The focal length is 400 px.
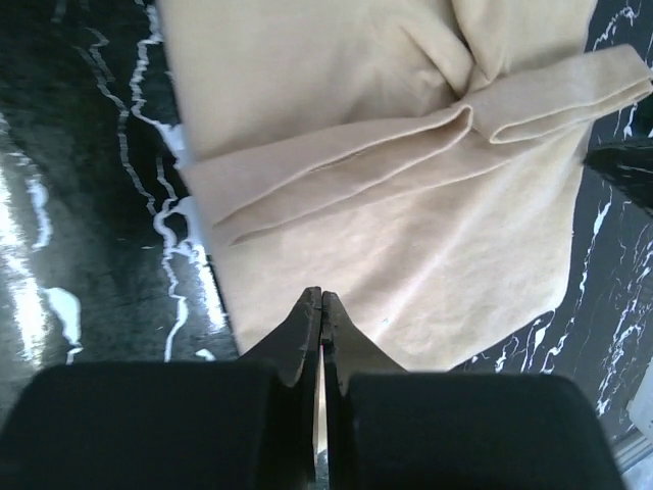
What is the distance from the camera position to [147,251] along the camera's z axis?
0.162 metres

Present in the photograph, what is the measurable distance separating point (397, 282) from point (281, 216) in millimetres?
84

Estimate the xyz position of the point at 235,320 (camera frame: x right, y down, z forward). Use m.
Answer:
(-0.043, 0.033, 0.184)

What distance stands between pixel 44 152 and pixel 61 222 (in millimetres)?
25

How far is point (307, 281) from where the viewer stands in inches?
7.62

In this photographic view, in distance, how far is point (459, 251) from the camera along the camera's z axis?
0.762ft

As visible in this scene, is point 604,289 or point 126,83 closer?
point 126,83

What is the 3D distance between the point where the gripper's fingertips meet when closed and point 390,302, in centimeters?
7.6

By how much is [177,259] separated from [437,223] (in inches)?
5.17

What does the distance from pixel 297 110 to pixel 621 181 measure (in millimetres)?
187

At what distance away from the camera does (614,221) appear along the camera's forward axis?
0.334 m

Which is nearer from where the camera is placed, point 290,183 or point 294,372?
point 294,372

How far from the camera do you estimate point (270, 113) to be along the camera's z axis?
165mm

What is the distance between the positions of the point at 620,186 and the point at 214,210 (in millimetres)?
221

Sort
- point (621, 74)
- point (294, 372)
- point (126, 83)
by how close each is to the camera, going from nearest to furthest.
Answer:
point (294, 372) < point (126, 83) < point (621, 74)

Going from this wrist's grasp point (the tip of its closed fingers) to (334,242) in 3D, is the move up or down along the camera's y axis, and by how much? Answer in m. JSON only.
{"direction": "up", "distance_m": 0.022}

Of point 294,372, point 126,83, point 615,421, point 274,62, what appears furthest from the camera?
point 615,421

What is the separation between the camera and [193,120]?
0.500 feet

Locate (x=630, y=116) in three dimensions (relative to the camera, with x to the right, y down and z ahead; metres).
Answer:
(0.222, -0.097, 0.289)

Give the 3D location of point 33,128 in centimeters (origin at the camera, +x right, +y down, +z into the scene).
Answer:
(-9.8, -4.0, 13.0)

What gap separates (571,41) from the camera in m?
0.216

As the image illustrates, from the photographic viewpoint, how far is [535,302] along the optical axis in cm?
27.7

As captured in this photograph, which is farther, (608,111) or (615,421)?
(615,421)

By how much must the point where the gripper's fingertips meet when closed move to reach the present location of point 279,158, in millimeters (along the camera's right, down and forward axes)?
(-17, -54, 4)

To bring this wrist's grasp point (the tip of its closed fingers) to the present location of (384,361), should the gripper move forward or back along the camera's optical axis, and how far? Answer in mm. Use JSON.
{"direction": "back", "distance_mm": 66}

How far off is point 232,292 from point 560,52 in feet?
0.707

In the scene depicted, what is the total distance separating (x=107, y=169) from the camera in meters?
0.145
